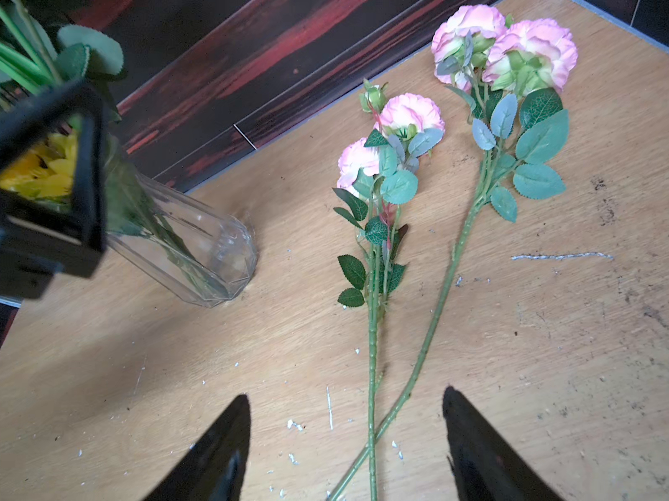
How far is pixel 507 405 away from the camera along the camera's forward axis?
196 mm

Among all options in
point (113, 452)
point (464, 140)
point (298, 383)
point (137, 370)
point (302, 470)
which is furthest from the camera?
point (137, 370)

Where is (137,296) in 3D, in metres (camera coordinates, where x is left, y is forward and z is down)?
(0.319, 0.461, 0.069)

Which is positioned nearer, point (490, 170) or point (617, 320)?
point (617, 320)

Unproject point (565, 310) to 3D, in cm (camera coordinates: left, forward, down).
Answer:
(-17.0, 20.3, 4.1)

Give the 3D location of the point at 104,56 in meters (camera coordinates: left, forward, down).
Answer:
(0.187, 0.230, -0.147)

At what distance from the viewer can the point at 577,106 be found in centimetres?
26.8

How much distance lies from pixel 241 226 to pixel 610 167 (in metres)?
0.381

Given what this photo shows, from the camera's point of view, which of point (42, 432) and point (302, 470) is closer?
point (302, 470)

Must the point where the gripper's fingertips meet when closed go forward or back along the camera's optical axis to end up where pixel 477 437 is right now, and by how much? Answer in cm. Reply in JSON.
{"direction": "back", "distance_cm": 2.3}

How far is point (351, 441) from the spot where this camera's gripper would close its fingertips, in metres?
0.166

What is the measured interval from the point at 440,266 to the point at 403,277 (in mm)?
36

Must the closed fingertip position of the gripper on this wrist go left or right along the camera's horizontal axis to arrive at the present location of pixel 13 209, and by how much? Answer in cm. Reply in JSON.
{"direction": "left", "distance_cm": 16.3}

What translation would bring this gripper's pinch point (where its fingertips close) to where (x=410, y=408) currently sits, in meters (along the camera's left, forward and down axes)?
(-0.058, 0.126, 0.067)

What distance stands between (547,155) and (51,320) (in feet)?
2.700

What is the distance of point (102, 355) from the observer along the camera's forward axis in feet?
1.420

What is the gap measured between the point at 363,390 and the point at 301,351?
0.075 m

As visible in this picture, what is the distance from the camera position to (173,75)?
1.349 ft

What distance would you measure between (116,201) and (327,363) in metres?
0.230

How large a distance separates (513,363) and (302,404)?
7.12 inches

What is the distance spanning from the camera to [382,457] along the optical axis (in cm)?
21.6

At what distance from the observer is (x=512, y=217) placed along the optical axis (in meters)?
0.248

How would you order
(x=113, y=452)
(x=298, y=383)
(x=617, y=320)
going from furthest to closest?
(x=113, y=452)
(x=298, y=383)
(x=617, y=320)

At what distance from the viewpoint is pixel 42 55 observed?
20.3 centimetres

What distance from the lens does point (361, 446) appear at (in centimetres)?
22.6

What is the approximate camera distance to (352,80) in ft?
1.495
